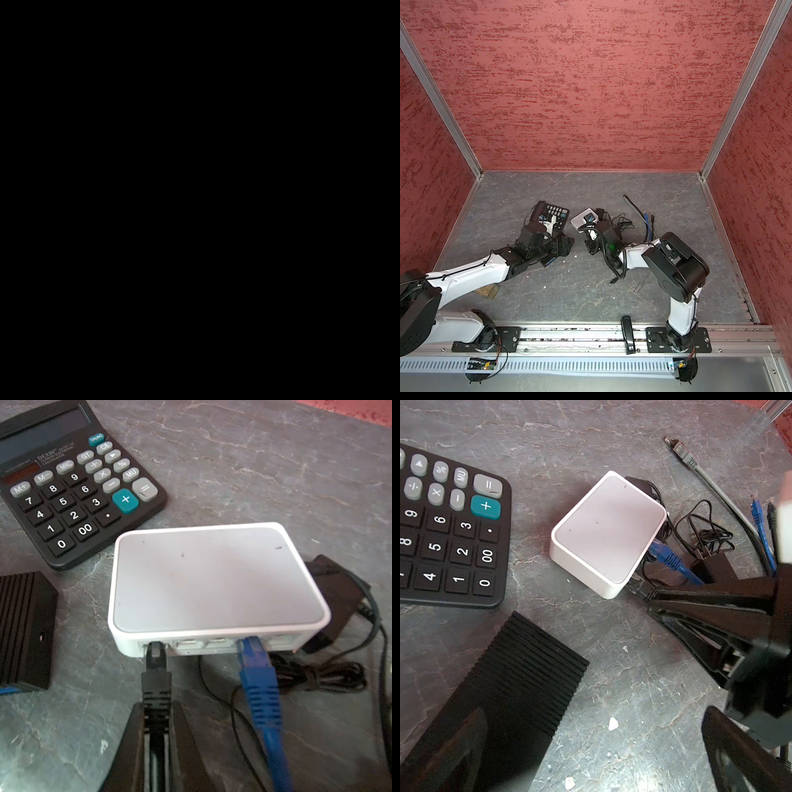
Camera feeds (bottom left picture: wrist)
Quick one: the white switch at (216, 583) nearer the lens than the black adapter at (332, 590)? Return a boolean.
True

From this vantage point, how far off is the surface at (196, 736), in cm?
12.7 centimeters

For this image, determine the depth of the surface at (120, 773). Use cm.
6.0 centimeters

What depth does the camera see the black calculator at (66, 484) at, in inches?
6.8 inches

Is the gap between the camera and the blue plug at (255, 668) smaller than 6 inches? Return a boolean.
True

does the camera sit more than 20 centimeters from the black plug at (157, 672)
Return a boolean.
False

